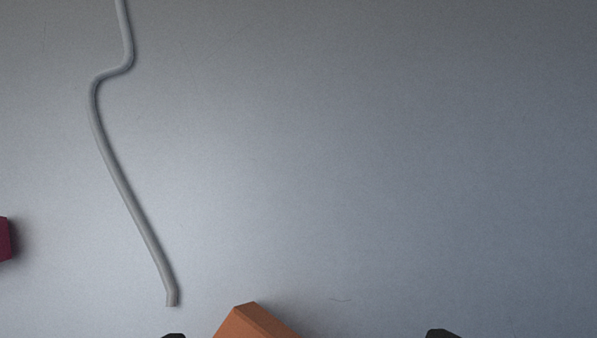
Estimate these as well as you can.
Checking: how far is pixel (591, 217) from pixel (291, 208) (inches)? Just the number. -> 5.8
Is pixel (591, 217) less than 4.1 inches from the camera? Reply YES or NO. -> NO.
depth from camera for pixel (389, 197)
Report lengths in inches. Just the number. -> 8.1
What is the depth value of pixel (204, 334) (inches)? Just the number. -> 7.6
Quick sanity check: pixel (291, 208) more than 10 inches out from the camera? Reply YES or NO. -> NO.
